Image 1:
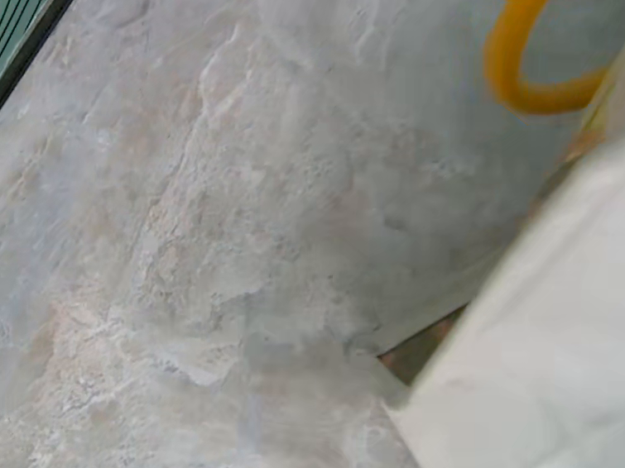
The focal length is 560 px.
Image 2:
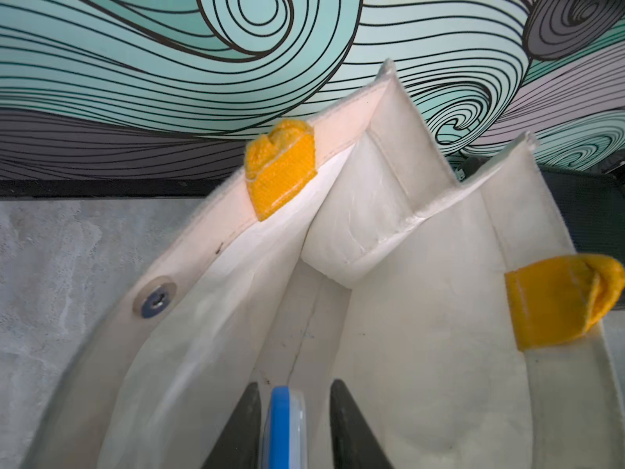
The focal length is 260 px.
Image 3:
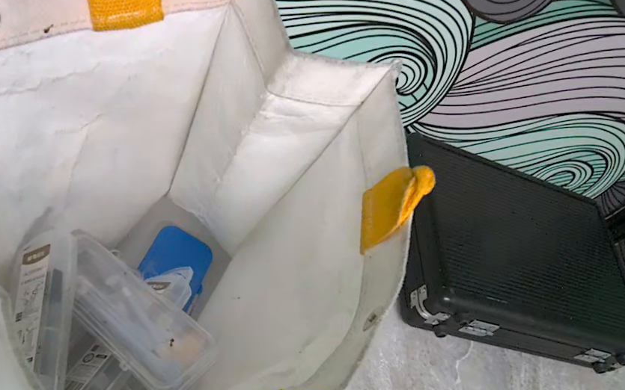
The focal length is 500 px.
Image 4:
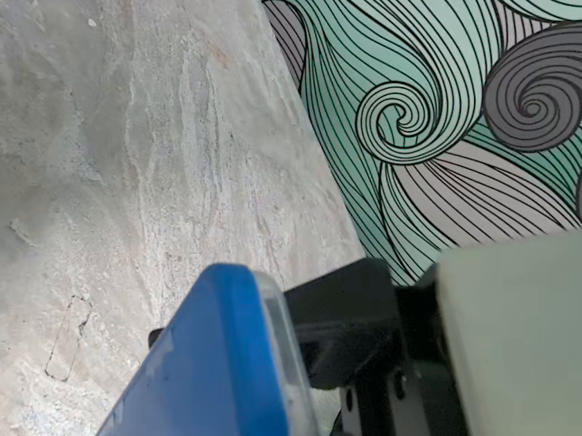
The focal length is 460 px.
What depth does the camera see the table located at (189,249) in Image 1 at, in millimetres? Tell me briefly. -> About 300 millimeters.
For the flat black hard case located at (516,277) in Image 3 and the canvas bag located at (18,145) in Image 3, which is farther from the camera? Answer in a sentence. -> My answer is the flat black hard case.
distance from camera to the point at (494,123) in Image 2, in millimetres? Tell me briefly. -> Maybe 398 millimeters.
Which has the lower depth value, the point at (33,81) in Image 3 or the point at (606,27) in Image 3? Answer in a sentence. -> The point at (33,81) in Image 3 sits closer.
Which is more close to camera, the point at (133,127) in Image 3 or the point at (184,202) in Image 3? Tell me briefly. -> Looks like the point at (133,127) in Image 3.
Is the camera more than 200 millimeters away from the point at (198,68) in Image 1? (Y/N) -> Y.
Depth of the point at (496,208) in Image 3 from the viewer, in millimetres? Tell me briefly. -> Roughly 580 millimeters.
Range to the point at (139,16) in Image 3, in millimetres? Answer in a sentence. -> I'd say 269 millimeters.
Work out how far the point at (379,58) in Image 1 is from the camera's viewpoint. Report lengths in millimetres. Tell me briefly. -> About 366 millimeters.
